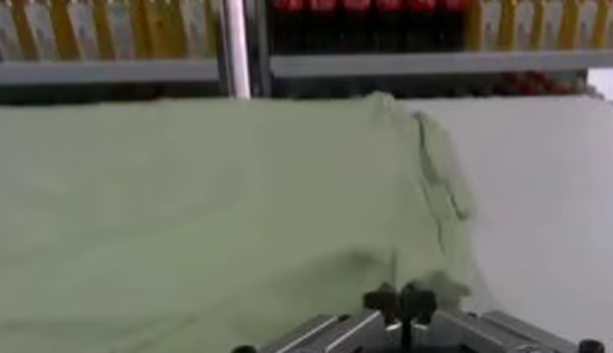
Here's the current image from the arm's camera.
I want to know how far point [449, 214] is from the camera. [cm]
38.5 centimetres
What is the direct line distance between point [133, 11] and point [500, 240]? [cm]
98.0 centimetres
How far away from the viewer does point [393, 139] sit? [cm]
51.8 centimetres
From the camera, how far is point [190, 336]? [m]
0.292 metres
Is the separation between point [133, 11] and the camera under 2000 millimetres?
Yes
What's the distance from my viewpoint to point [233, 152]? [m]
0.505 metres
